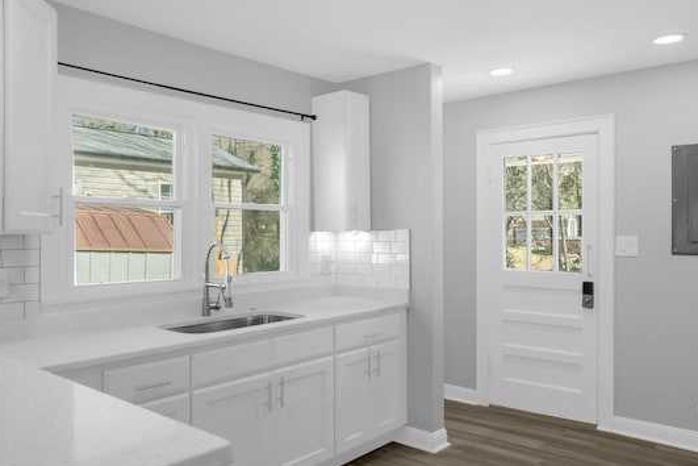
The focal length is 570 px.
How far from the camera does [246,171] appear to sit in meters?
3.63

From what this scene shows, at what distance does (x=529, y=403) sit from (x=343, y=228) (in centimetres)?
199

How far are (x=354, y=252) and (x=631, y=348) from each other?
1964 millimetres

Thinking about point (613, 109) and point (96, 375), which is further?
point (613, 109)

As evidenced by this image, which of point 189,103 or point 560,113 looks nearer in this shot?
point 189,103

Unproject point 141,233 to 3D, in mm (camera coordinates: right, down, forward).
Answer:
(-1119, 5, 3107)

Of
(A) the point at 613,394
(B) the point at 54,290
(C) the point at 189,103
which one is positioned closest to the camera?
(B) the point at 54,290

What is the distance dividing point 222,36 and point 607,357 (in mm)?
3189

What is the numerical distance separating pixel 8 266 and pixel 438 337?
2.39 m

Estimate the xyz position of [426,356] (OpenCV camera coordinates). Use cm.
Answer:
(50, 78, 361)

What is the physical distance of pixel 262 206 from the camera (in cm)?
367

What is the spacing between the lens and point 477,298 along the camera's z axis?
4.49 meters

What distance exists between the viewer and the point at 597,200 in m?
3.91

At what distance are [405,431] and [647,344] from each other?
167 cm

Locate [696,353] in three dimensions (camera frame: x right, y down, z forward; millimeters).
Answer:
(2153, 746, 3470)

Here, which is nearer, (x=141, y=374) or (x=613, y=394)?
(x=141, y=374)

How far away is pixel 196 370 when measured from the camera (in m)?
2.48

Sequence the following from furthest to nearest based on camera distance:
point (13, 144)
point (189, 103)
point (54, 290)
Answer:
1. point (189, 103)
2. point (54, 290)
3. point (13, 144)

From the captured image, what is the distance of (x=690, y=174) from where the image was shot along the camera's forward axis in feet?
11.5

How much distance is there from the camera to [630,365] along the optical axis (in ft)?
12.2

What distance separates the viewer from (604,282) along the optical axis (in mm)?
3854

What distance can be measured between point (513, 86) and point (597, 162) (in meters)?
0.82

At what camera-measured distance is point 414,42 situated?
323 cm
